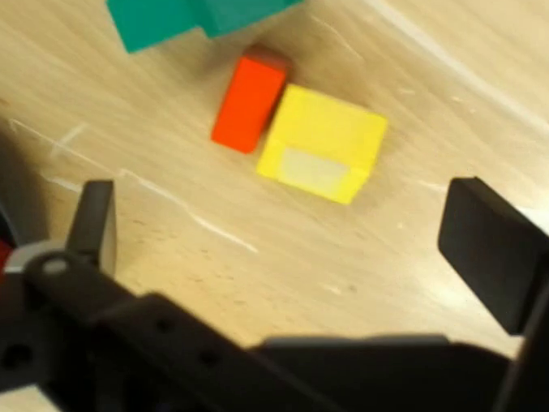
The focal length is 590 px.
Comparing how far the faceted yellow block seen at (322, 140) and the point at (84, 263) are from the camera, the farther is the faceted yellow block seen at (322, 140).
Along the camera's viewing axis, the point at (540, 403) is 3.0 in out.
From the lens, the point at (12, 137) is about 11.0 in away.
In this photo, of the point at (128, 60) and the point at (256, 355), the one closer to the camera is the point at (256, 355).
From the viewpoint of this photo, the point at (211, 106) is 10.4 in away.
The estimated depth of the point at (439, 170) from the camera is 10.5 in.
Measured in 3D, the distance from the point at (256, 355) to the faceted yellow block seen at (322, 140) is 6.1 in.
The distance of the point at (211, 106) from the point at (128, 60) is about 1.7 in.
